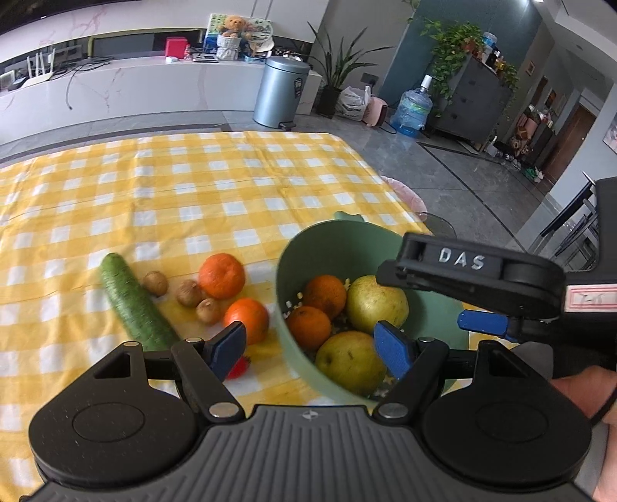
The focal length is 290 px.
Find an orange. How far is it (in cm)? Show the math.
Location: (221, 277)
Edges: (205, 260), (238, 293)
Apparent span = √((238 − 205)² + (293 − 260)²) = 47 px
Physical span ≈ 4.6 cm
Distance = focal length × physical span / apparent span = 290 × 4.6 / 47 = 28.4 cm
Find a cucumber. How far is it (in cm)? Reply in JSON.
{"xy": [140, 316], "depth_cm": 21.0}
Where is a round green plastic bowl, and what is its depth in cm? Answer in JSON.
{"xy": [346, 246], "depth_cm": 31.3}
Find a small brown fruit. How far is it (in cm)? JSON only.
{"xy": [155, 283], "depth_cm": 25.2}
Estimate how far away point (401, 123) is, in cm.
218.3
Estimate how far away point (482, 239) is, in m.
1.437
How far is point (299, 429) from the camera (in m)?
0.054
